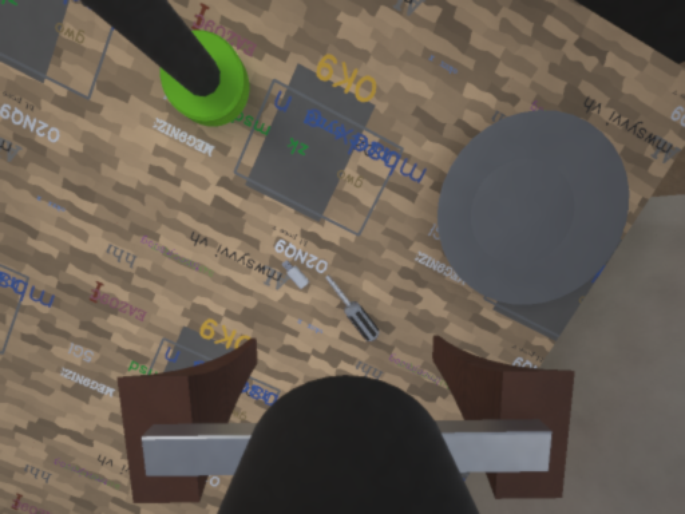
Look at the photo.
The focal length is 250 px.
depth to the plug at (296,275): 31 centimeters.
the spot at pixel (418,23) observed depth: 28 centimeters.
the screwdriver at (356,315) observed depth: 31 centimeters.
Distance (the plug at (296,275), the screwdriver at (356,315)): 9 centimeters.
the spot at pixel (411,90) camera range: 29 centimeters.
